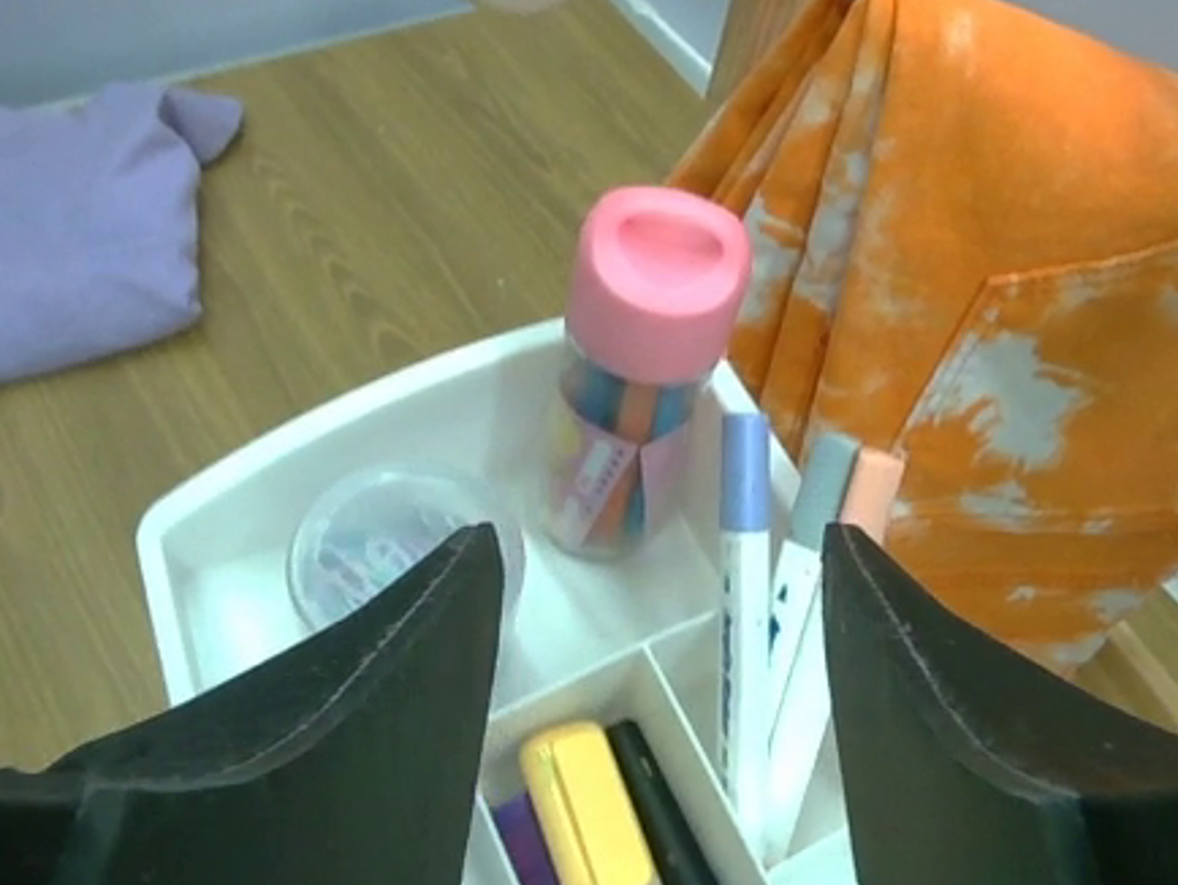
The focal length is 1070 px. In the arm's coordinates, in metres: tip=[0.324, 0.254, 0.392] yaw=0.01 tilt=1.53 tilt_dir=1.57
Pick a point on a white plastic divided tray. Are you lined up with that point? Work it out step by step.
White plastic divided tray: pixel (636, 614)
Where the gripper would land, going straight down: (553, 839)
Offset right in the image: about 0.023 m
Offset up in the image: about 0.076 m
Image right, in the arm's axes = (cos(yaw), sin(yaw)) = (cos(0.01), sin(0.01)) = (1.000, 0.010)
Image up, in the arm's axes = (-sin(yaw), cos(yaw)) = (-0.010, 1.000)
Move = offset right * image right + offset up * image up = 0.023 * (1.000, 0.010) + 0.076 * (-0.010, 1.000) = (0.022, 0.076) m
New position = tip + move = (0.324, 0.254) + (0.022, 0.076) = (0.346, 0.330) m
Distance to move = sqrt(0.022^2 + 0.076^2) = 0.079 m
Lined up (within 0.02 m)? 0.079 >= 0.02, so no
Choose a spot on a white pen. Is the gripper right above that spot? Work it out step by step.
White pen: pixel (745, 498)
Where the gripper would land, going straight down: (553, 839)
Offset right in the image: about 0.037 m
Offset up in the image: about 0.072 m
Image right, in the arm's axes = (cos(yaw), sin(yaw)) = (cos(0.01), sin(0.01)) = (1.000, 0.010)
Image up, in the arm's axes = (-sin(yaw), cos(yaw)) = (-0.010, 1.000)
Move = offset right * image right + offset up * image up = 0.037 * (1.000, 0.010) + 0.072 * (-0.010, 1.000) = (0.036, 0.072) m
New position = tip + move = (0.324, 0.254) + (0.036, 0.072) = (0.360, 0.326) m
Distance to move = sqrt(0.036^2 + 0.072^2) = 0.080 m
Lined up (within 0.02 m)? 0.080 >= 0.02, so no
